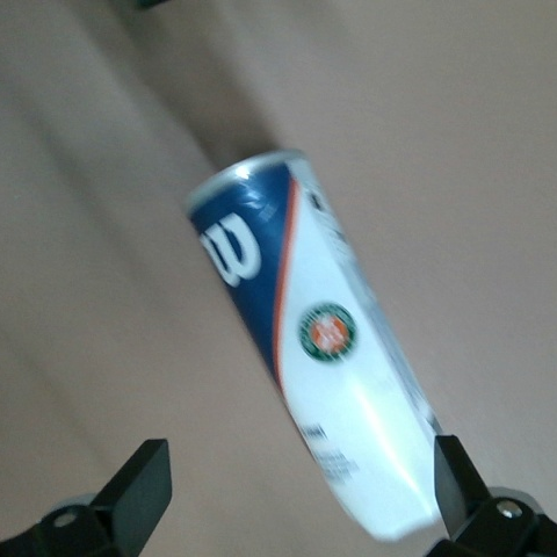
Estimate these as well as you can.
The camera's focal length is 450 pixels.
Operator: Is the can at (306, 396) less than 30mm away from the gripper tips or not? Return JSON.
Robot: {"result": false}
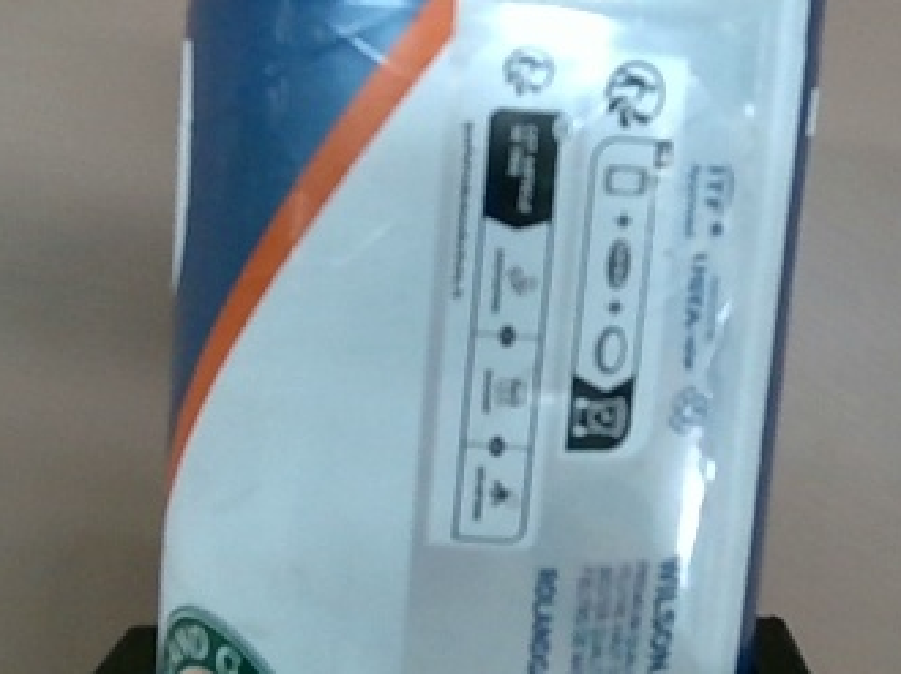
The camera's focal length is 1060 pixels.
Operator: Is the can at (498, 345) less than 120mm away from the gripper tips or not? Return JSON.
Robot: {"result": true}
